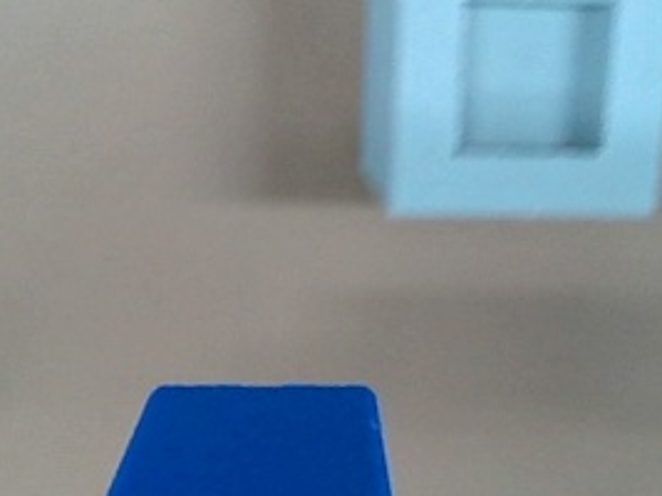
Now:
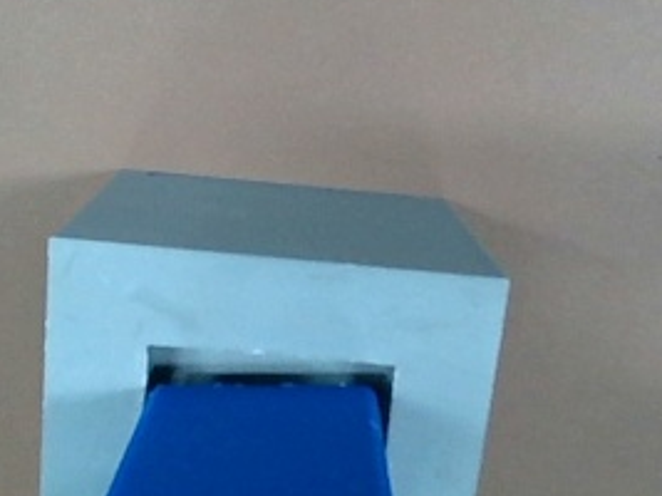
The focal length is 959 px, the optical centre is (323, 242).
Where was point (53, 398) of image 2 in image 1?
[405, 36]
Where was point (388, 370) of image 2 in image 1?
[610, 6]
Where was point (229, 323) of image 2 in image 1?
out of view
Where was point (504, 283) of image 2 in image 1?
out of view
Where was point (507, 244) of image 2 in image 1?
out of view
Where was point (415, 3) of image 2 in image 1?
out of view
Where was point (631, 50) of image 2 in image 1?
out of view
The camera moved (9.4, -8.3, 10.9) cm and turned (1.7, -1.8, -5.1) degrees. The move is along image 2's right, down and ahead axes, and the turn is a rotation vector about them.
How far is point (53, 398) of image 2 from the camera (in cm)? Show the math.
Match in image 1: (405, 36)
Lens distortion: small
Corrected for the turn = (405, 36) rotated by (-1.7, 1.8, 5.1) degrees = (452, 74)
Disparity in x = 452 - 53 = 399 px
Pixels from centre = 452 - 323 = 129 px
Depth = (focal length × move right - pixels from centre × move ahead) / disparity = (959 × 9.4 - 129 × 10.9) / 399 = (9014.6 - 1406.1) / 399 = 7608.5 / 399 = 19.1 cm
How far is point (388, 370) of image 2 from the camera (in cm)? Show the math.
Match in image 1: (610, 6)
Lens distortion: small
Corrected for the turn = (610, 6) rotated by (-1.7, 1.8, 5.1) degrees = (660, 61)
Disparity in y = 61 - 370 = -309 px
Pixels from centre = 61 - 242 = -181 px
Depth = (focal length × move down - pixels from centre × move ahead) / disparity = (959 × (-8.3) - (-181) × 10.9) / (-309) = (-7959.7 - (-1972.9)) / (-309) = -5986.8 / (-309) = 19.4 cm
